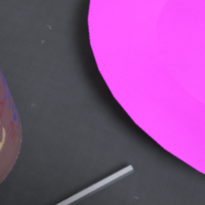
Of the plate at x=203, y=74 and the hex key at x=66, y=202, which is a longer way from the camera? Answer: The plate.
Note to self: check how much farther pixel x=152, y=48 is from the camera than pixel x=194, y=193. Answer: About 33mm.
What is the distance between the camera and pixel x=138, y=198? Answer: About 147mm.
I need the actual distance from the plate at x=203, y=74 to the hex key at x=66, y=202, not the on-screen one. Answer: About 108mm.
